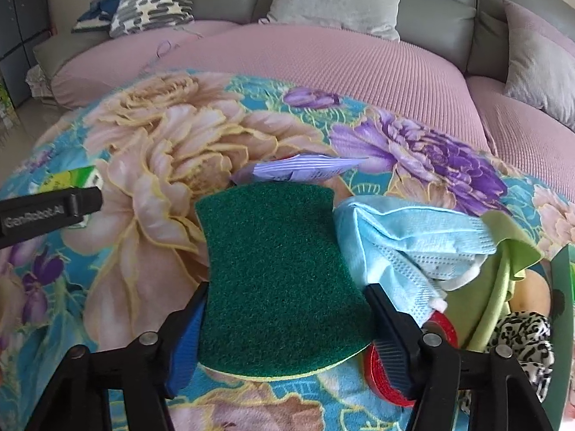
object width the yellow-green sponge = 5.9 cm.
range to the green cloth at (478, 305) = 11.8 cm.
